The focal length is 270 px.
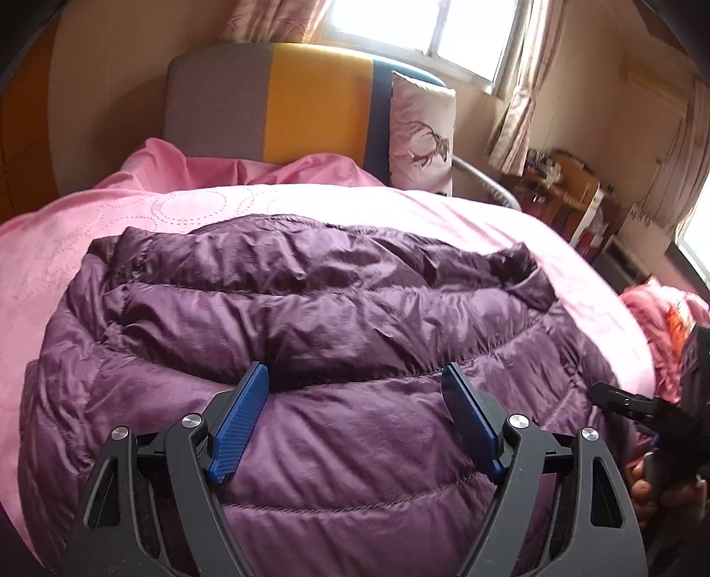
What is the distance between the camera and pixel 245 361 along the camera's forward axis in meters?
0.117

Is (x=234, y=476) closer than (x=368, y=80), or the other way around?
(x=234, y=476)

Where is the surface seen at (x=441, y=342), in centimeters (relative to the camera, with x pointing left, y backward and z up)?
(-4.4, -13.3, -2.4)

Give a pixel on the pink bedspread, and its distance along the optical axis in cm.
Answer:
[311,200], 37.1 cm

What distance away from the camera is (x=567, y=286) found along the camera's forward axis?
379mm

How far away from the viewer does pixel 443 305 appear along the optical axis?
0.156 m

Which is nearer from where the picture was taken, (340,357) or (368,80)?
(340,357)

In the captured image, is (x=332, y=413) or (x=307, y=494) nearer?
(x=307, y=494)

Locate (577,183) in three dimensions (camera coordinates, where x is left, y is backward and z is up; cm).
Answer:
(-166.4, -140.0, 84.3)

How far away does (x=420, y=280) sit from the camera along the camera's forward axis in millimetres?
184

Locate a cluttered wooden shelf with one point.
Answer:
[568, 191]

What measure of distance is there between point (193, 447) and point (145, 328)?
0.288ft

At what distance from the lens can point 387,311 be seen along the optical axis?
0.142m

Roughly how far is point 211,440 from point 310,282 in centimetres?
10.3

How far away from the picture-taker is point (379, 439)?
8.7cm

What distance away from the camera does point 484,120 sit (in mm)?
1262

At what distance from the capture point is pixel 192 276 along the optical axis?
143mm

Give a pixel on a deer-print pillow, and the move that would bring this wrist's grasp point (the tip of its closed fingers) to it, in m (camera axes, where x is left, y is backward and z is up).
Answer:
(422, 133), offset (-0.241, -0.708, 0.620)

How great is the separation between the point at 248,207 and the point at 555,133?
2.326 meters

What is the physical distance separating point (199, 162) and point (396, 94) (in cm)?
71.9
